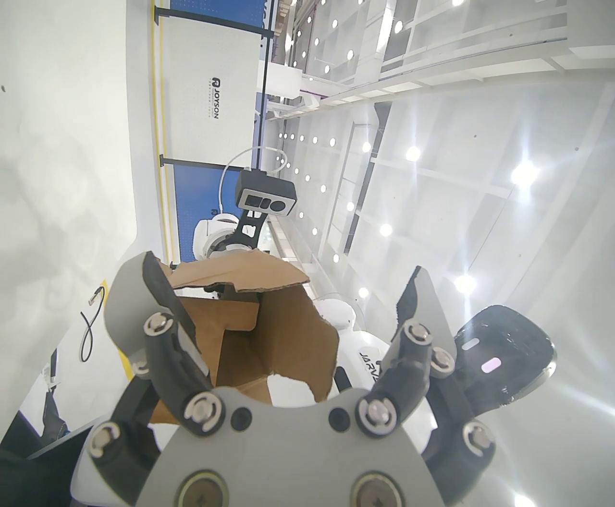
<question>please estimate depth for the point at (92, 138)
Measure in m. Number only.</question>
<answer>0.38</answer>
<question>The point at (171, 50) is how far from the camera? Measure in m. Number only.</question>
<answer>2.14</answer>
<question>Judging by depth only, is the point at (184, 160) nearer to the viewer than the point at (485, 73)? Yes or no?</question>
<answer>yes</answer>
